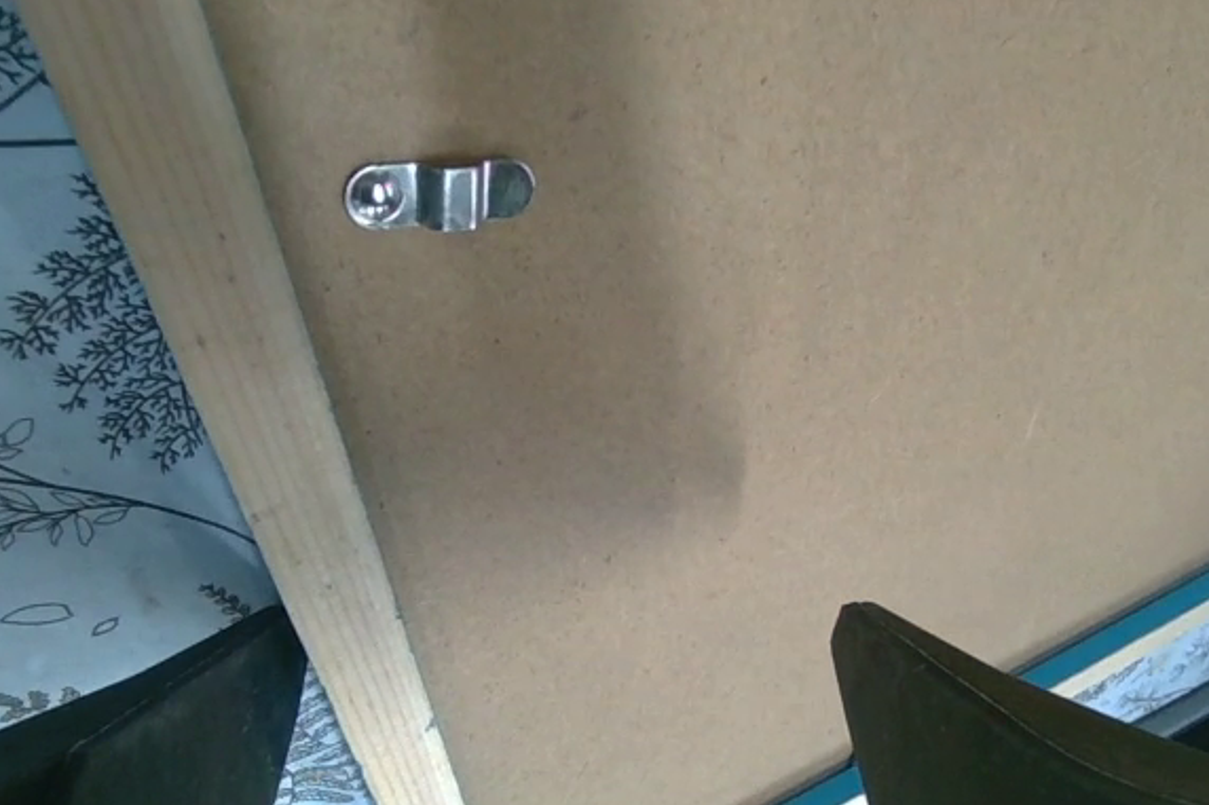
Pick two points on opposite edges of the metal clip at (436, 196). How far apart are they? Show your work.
Physical span ≈ 2.4 cm
Endpoints: (345, 200), (531, 193)
Span in the image = √((531 - 345)² + (200 - 193)²) = 186 px
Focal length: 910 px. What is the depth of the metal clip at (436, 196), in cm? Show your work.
Distance from the camera = focal length × physical span / span in the image = 910 × 2.4 / 186 = 11.7 cm
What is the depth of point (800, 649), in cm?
21.8
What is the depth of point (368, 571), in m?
0.134
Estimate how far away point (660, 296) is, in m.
0.138
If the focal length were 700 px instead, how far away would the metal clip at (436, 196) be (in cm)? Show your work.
Distance from the camera = focal length × physical span / span in the image = 700 × 2.4 / 186 = 9.0 cm
